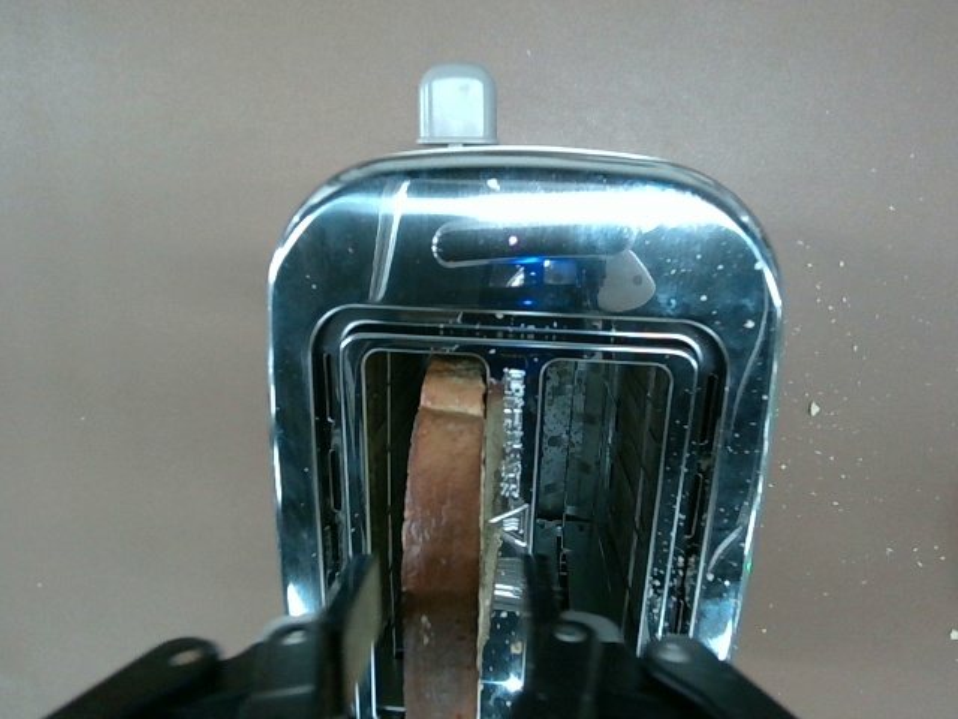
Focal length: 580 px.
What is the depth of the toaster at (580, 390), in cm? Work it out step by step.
Real size ≈ 14.5 cm
Opposite edges: (271, 390), (774, 390)
Size in the image = 774 − 271 = 503 px
Depth = focal length × real size ÷ size in the image = 580 × 14.5 ÷ 503 = 16.7 cm
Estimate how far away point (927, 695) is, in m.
0.390
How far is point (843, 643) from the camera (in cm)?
38.4
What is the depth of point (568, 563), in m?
0.241
